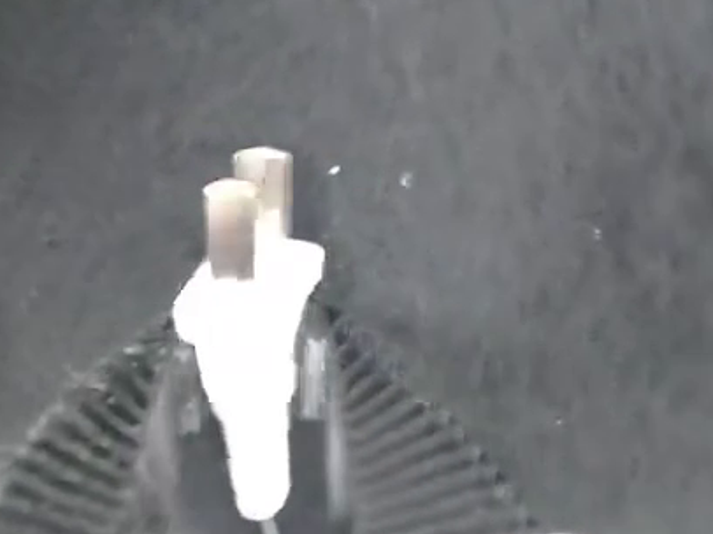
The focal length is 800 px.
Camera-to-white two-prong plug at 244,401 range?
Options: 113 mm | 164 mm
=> 113 mm
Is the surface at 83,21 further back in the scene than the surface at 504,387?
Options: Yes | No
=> No
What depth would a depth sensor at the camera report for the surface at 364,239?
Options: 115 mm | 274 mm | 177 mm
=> 115 mm
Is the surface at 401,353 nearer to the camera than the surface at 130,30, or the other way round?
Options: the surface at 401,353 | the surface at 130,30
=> the surface at 130,30
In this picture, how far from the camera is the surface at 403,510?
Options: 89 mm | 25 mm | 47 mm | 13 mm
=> 89 mm
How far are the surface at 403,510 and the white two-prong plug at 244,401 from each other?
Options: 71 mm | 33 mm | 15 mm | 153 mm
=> 33 mm
